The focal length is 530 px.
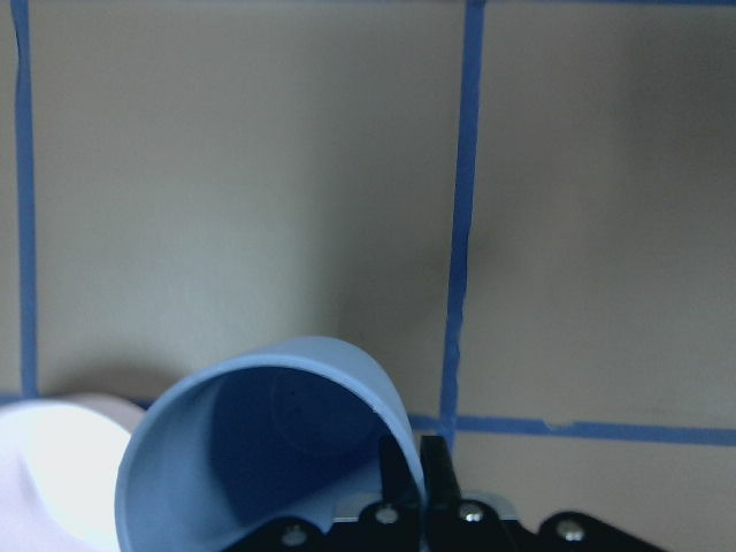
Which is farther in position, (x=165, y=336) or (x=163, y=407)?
(x=165, y=336)

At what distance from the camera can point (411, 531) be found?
10.8 cm

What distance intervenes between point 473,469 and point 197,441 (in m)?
0.174

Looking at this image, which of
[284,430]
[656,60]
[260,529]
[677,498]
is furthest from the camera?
[677,498]

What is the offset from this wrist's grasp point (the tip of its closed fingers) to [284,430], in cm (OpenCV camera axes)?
(-5.0, 1.0, 7.4)

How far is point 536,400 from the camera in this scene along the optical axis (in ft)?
0.969

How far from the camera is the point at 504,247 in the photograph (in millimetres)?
288

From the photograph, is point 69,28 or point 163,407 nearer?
point 163,407

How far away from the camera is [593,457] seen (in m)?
0.297

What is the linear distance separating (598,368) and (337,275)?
0.498 ft

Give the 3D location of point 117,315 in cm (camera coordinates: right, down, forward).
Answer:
(-14.2, 2.1, 29.9)

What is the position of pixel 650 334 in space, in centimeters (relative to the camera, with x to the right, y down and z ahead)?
(15.2, 3.0, 28.9)

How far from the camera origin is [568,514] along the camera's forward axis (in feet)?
0.354

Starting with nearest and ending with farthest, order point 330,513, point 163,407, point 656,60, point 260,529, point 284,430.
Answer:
point 260,529 → point 163,407 → point 330,513 → point 284,430 → point 656,60

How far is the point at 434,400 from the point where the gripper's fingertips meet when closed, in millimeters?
139

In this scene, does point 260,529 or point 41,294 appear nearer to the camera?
point 260,529

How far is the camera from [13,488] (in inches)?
11.72

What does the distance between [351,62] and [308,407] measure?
6.98 inches

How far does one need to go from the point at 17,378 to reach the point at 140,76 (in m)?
0.184

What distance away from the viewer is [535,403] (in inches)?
11.64

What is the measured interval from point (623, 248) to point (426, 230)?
106 millimetres

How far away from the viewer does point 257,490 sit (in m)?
0.197

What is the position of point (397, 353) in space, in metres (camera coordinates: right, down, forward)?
(0.015, 0.042, 0.295)

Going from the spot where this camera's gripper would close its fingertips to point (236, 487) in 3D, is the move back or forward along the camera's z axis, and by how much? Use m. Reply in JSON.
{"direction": "forward", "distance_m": 0.031}

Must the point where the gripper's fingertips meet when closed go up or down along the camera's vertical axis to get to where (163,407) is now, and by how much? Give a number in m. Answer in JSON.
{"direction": "up", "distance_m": 0.021}

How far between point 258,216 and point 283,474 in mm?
138

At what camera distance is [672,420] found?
29.4 centimetres
